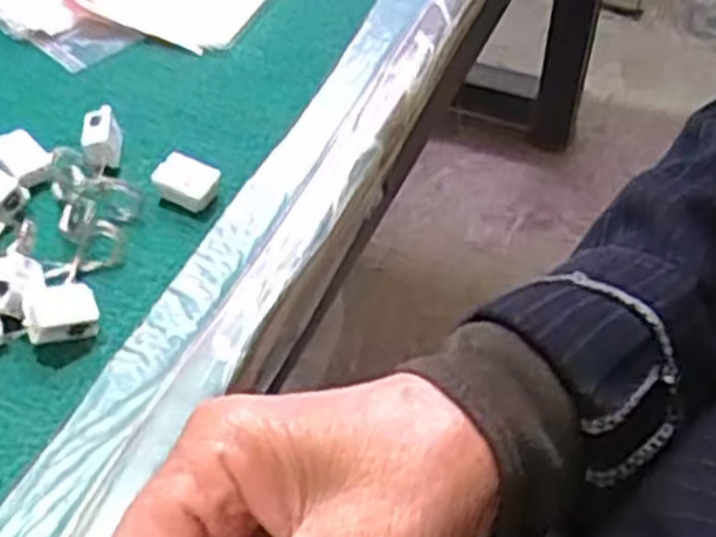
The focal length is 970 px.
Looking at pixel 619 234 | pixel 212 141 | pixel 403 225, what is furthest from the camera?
pixel 403 225

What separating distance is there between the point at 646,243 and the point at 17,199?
0.919 feet

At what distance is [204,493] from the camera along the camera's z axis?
239 mm

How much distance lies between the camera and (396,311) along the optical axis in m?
1.195

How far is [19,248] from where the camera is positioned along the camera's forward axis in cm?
40.6

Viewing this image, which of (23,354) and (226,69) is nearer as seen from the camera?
(23,354)

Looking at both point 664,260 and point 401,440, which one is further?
point 664,260

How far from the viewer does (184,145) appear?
48.2 cm

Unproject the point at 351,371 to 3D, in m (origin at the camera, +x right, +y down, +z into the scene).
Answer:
(-0.009, 0.121, 1.158)

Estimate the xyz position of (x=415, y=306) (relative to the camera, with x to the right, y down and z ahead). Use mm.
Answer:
(70, 45, 1198)

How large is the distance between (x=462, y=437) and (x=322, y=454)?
3.5 centimetres

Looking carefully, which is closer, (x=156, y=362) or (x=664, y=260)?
(x=664, y=260)

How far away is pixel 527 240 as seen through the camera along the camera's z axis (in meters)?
1.258

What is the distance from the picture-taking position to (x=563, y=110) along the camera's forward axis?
136.6cm

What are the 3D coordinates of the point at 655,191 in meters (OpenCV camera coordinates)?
(0.097, -0.026, 0.321)

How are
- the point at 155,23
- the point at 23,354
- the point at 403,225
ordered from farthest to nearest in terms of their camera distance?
1. the point at 403,225
2. the point at 155,23
3. the point at 23,354

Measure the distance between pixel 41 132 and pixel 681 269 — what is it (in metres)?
0.333

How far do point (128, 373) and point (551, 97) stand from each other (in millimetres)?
1057

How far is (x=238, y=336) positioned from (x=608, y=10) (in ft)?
4.454

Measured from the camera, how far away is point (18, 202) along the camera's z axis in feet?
1.435

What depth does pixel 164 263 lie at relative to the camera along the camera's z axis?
0.428m

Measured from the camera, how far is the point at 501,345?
0.274m

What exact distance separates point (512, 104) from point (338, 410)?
1.146 metres
